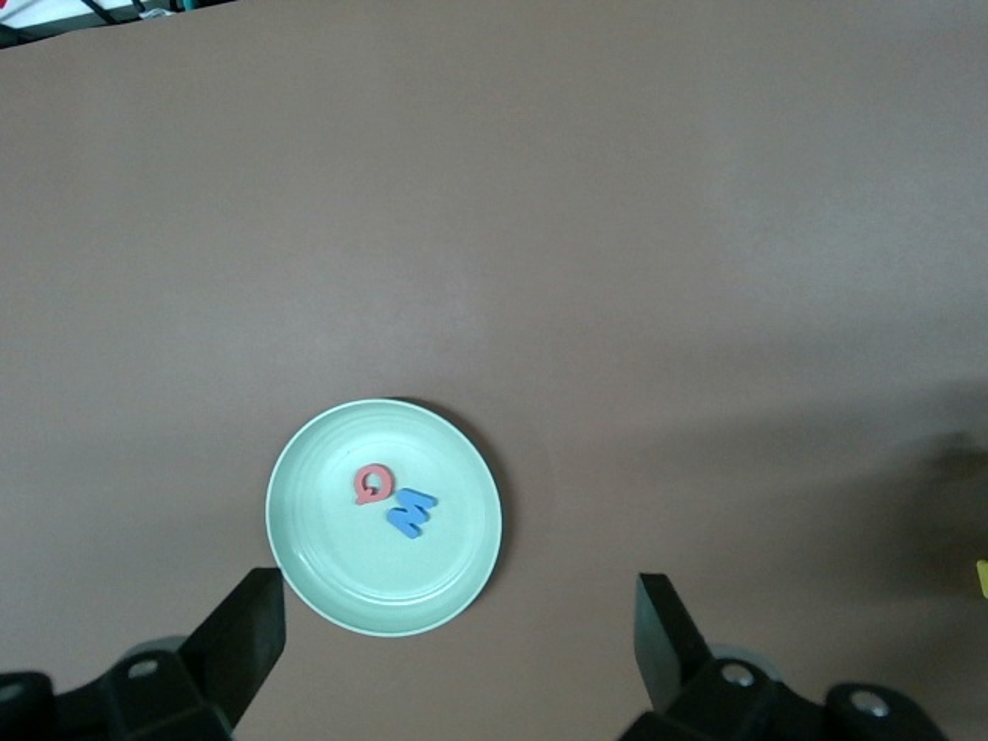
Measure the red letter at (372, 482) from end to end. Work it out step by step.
True span ≈ 3.5 cm
Endpoints: (354, 485), (393, 480)
Span in the image = √((393 - 354)² + (485 - 480)²) = 39 px
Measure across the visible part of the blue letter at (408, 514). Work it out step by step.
True span ≈ 3.7 cm
Endpoints: (400, 531), (420, 493)
Span in the image = √((420 - 400)² + (531 - 493)²) = 43 px
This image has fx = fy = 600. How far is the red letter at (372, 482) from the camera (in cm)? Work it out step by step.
Depth = focal length × true span / span in the image = 600 × 3.5 / 39 = 53.8 cm
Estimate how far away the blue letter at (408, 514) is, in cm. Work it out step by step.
Depth = focal length × true span / span in the image = 600 × 3.7 / 43 = 51.6 cm
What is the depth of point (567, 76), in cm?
47.8
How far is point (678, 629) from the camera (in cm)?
12.1
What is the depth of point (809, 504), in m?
0.48
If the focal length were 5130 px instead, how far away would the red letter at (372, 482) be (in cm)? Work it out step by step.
Depth = focal length × true span / span in the image = 5130 × 3.5 / 39 = 460.4 cm
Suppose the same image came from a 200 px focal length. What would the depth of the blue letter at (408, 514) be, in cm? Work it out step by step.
Depth = focal length × true span / span in the image = 200 × 3.7 / 43 = 17.2 cm
